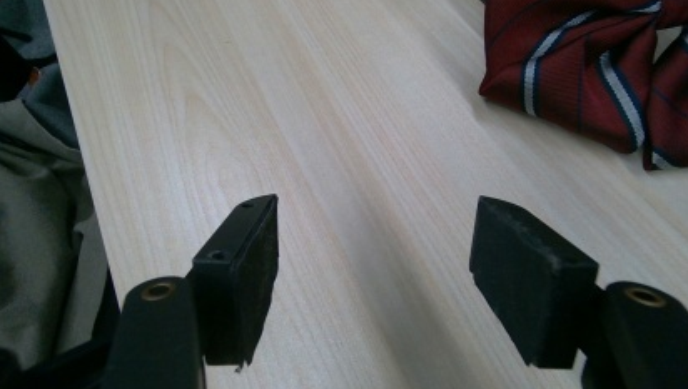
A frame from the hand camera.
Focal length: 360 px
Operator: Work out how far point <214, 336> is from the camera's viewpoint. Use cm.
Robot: 7 centimeters
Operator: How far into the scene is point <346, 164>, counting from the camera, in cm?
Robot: 17 centimeters
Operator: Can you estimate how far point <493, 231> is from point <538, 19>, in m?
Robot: 0.11 meters
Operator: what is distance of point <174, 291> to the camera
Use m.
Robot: 0.07 meters
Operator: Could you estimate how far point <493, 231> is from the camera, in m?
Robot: 0.09 meters
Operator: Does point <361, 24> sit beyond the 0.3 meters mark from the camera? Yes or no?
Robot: No
